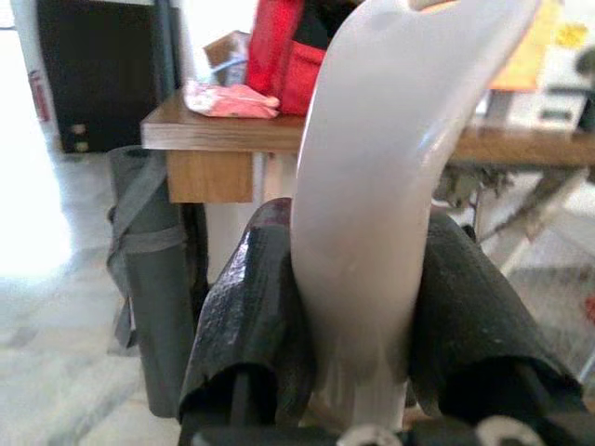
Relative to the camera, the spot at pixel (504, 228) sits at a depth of 1106 millimetres.
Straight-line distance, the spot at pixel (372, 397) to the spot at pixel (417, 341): 14 millimetres.
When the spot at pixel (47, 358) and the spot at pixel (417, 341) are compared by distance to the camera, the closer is the spot at pixel (417, 341).
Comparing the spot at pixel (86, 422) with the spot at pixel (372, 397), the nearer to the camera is the spot at pixel (372, 397).
